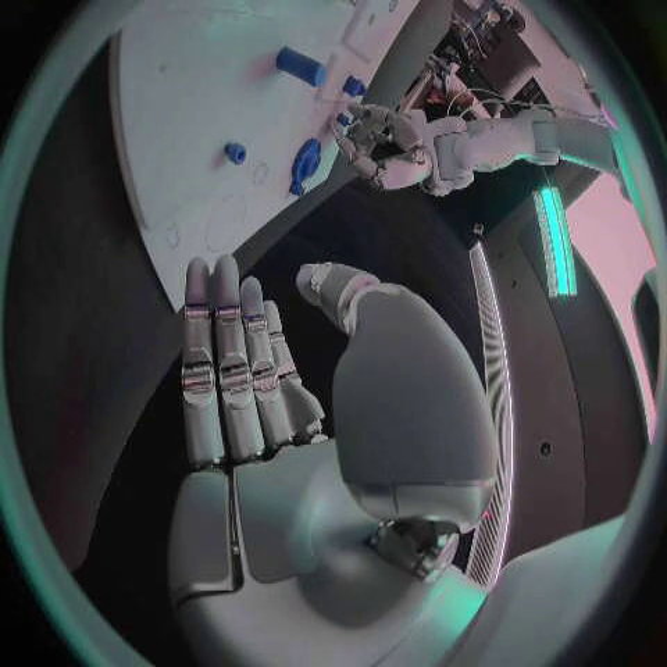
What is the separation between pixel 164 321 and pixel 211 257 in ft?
0.275

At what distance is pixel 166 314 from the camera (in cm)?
16.8

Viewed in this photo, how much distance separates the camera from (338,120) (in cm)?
23.4

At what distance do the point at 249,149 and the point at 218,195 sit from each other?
0.046 m

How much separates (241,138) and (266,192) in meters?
0.098

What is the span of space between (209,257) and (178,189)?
94mm

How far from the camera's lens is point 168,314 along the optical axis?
17.3 cm

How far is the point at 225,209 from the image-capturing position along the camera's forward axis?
0.538 feet

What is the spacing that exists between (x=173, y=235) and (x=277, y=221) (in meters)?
0.238

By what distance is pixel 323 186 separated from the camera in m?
0.437

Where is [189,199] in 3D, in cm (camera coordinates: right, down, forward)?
(-11.2, -8.5, 11.2)

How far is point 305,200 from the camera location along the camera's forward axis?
1.279 feet

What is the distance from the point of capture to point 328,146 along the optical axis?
0.943 ft

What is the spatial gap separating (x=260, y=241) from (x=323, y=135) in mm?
182

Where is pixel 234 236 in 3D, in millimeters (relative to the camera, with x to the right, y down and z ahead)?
(-122, -97, 211)

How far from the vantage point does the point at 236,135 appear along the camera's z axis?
0.114 meters

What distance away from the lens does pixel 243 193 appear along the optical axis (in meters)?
0.176

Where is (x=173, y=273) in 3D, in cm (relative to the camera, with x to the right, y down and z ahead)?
(-14.8, -4.5, 13.9)
